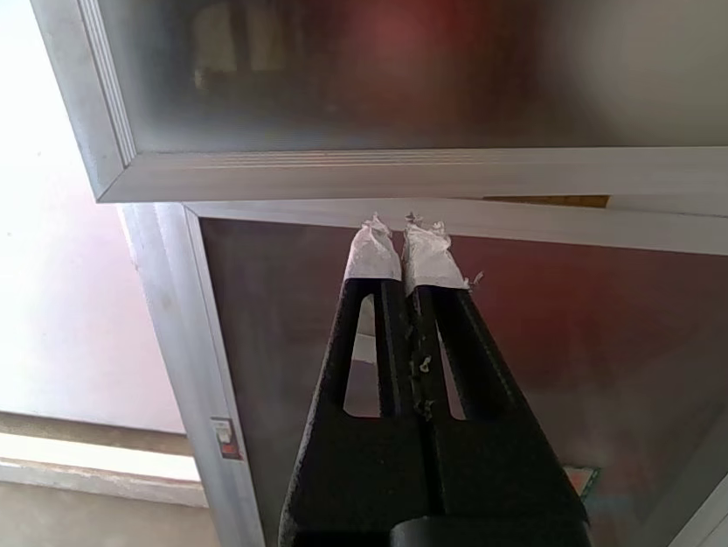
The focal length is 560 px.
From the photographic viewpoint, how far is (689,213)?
0.411 m

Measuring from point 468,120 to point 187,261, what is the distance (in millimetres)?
271

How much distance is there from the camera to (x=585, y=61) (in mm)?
366

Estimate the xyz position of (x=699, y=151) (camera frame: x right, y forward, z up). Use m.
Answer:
(0.233, 0.394, 0.085)

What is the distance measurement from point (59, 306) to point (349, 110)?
2.315ft

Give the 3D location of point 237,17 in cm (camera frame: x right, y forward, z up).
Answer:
(-8.4, 36.6, 16.9)

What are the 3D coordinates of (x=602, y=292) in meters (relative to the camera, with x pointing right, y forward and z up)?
(0.196, 0.469, -0.016)

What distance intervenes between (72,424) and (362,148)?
0.992m

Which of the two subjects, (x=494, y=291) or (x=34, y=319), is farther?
(x=34, y=319)

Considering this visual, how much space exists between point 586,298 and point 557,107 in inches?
6.68

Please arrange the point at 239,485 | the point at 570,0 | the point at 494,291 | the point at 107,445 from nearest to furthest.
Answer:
the point at 570,0 < the point at 494,291 < the point at 239,485 < the point at 107,445

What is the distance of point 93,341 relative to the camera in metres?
0.943

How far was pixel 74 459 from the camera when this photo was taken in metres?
1.151

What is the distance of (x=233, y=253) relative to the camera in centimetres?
48.8

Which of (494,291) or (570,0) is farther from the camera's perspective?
(494,291)

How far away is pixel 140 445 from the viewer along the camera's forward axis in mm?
1101

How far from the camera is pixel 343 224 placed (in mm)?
454

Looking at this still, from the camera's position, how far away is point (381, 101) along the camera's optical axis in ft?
1.297

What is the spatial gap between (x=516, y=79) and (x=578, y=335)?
0.793ft

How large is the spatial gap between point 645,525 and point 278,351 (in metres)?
0.505

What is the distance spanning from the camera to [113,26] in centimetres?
37.3

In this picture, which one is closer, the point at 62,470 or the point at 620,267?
the point at 620,267

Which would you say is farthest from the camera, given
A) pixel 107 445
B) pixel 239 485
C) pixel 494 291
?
pixel 107 445
